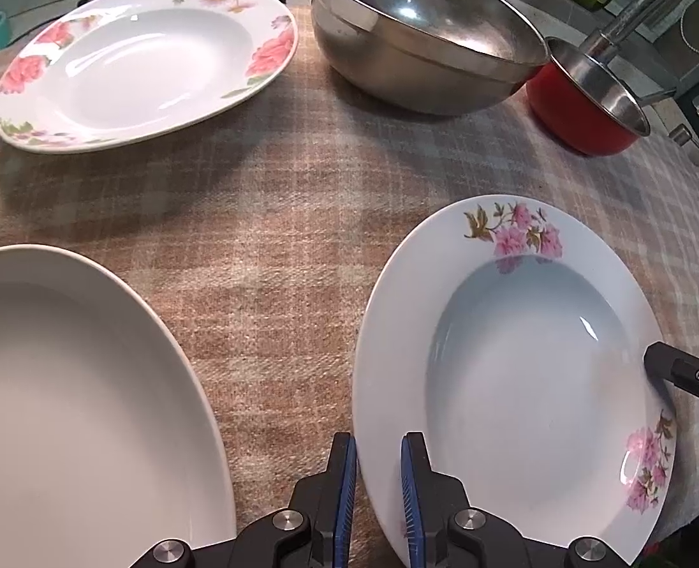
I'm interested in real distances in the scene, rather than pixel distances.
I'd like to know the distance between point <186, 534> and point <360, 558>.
6.9 centimetres
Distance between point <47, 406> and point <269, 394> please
9.6 centimetres
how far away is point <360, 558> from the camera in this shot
12.7 centimetres
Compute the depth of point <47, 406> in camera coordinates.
11.8 centimetres
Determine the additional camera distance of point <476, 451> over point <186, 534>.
4.0 centimetres
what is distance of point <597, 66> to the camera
26.3 centimetres
